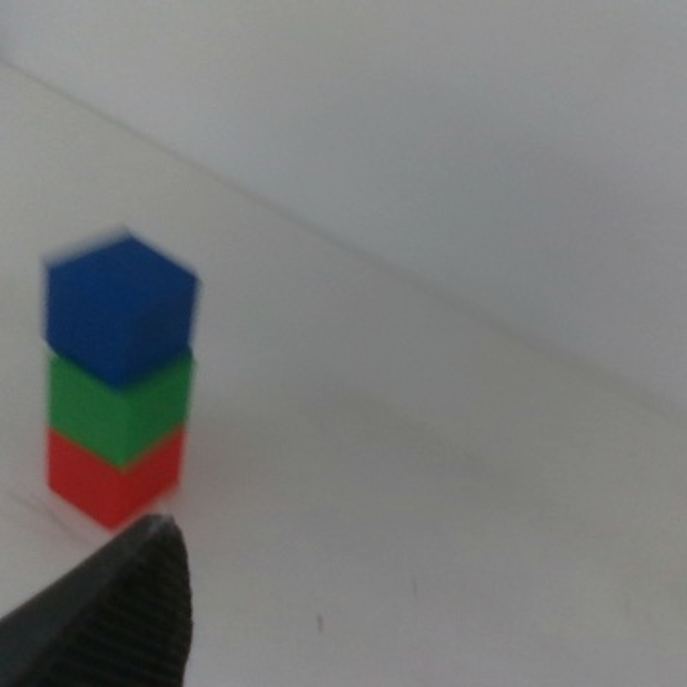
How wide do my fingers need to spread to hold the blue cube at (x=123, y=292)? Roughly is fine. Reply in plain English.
The width of the blue cube at (x=123, y=292) is 8 centimetres.
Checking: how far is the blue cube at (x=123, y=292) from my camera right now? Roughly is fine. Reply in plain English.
From the viewpoint of this photo, the blue cube at (x=123, y=292) is 39 centimetres away.
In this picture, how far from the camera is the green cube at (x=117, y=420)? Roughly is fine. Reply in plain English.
Measured from the camera, the green cube at (x=117, y=420) is 43 centimetres away.
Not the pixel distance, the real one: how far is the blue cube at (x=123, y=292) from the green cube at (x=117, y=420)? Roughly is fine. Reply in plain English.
The straight-line distance between the blue cube at (x=123, y=292) and the green cube at (x=117, y=420) is 7 centimetres.
